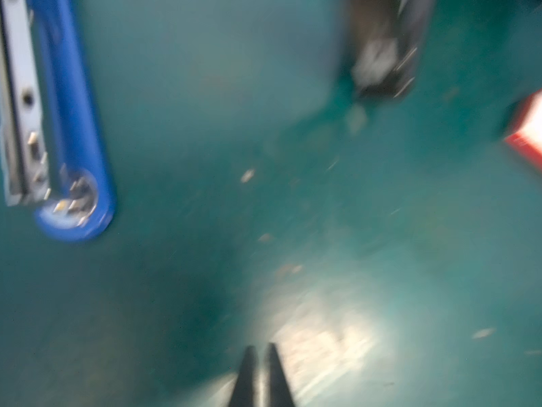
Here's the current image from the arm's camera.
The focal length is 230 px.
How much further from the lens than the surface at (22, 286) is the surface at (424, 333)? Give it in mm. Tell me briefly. By about 39mm.
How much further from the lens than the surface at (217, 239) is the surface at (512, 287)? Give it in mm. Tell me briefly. By about 34mm.
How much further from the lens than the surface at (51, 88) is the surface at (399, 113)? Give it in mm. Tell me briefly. By about 45mm.
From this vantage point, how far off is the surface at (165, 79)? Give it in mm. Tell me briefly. 144mm from the camera.
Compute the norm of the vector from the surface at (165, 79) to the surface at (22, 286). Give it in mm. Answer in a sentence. It comes to 135mm.
